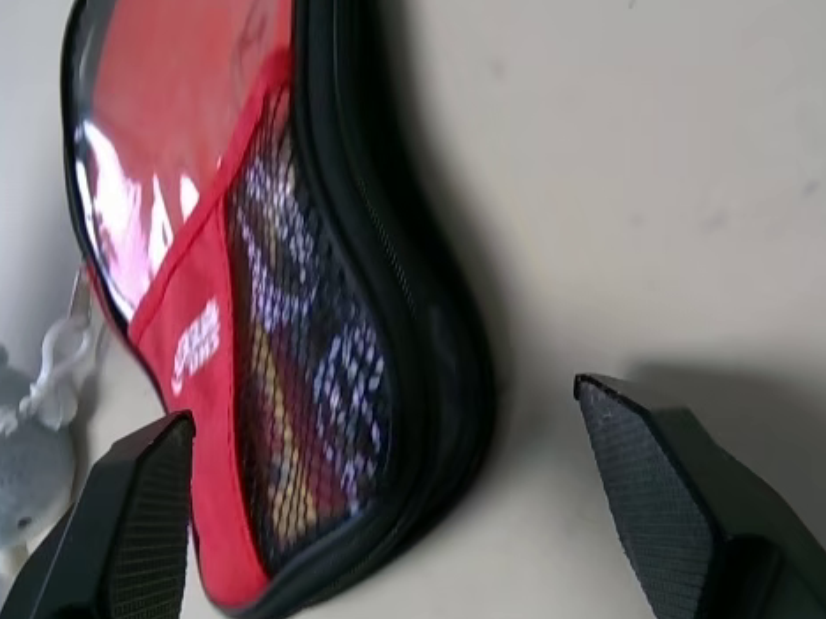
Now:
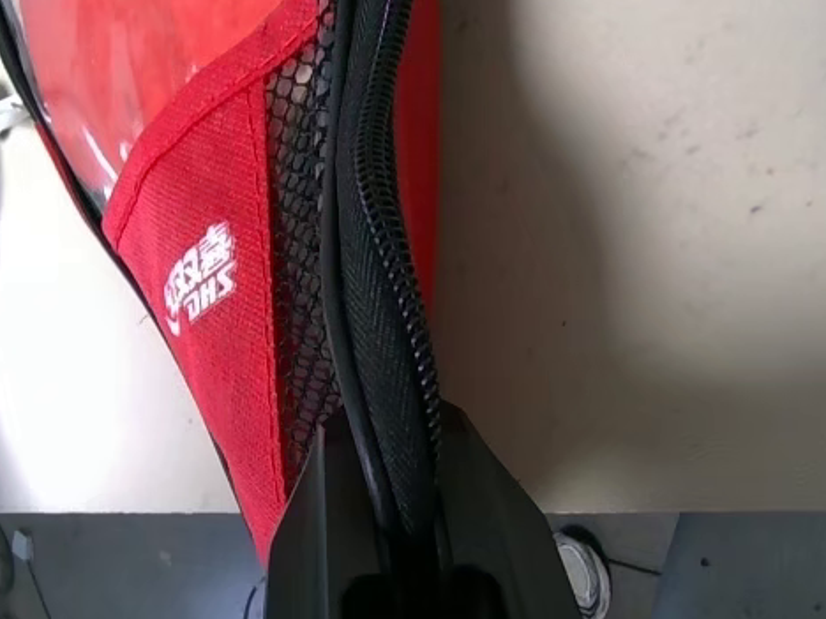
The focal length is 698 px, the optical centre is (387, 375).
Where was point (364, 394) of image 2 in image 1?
moved
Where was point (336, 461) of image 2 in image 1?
on the gripper
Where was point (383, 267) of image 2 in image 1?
moved
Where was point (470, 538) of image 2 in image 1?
on the gripper
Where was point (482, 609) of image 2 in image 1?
on the gripper
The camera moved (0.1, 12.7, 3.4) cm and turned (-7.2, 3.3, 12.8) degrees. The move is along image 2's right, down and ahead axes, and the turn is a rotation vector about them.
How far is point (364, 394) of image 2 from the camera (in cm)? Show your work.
Same point in image 1: it moved, so can't triangulate
Estimated depth ≈ 9.3 cm
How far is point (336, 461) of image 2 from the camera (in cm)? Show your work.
Same point in image 1: it moves with the camera, so can't triangulate
Estimated depth ≈ 9.9 cm
